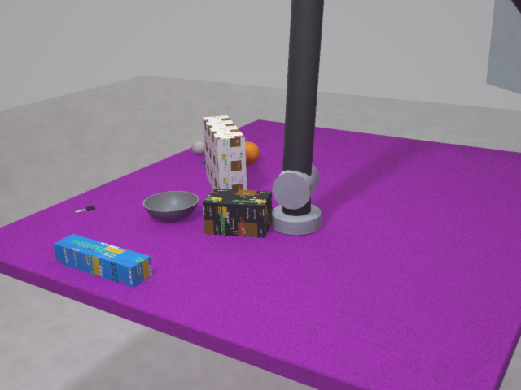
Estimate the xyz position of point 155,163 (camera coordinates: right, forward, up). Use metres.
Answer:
(-0.279, 1.645, 0.084)

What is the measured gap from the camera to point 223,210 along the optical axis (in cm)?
118.7

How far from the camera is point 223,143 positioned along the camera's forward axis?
1.306 m

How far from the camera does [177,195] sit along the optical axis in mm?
1335

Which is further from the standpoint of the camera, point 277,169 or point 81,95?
point 81,95

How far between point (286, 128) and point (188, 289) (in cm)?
35.2

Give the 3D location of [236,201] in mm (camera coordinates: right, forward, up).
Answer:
(-46, 1190, -12)

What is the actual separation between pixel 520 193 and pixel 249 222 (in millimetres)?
628

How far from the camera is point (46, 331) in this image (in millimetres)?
2317

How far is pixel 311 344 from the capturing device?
0.859 meters

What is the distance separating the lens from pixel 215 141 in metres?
1.325

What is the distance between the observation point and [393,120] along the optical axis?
5.083 m

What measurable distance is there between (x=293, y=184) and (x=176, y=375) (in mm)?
1138

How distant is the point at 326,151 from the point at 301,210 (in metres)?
0.540

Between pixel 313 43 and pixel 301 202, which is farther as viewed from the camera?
pixel 301 202

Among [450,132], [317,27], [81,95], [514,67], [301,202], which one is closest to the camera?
[317,27]

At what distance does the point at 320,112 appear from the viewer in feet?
17.778

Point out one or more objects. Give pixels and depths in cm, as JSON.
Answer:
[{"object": "bowl", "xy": [171, 204], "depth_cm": 133.1}]
